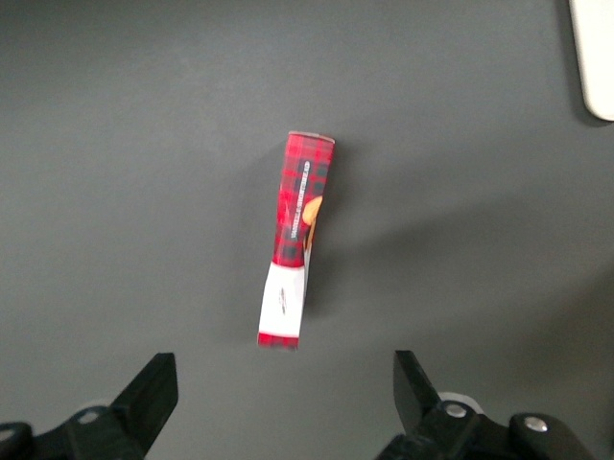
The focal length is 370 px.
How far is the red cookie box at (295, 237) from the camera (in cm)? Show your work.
Real size ≈ 20.1 cm
Edges: (278, 345), (312, 134)
Size in the image = √((312 - 278)² + (345 - 134)²) = 214 px
Depth = focal length × real size / size in the image = 370 × 20.1 / 214 = 34.8 cm
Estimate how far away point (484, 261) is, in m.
0.448
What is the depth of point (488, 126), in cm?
40.8
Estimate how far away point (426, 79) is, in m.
0.395
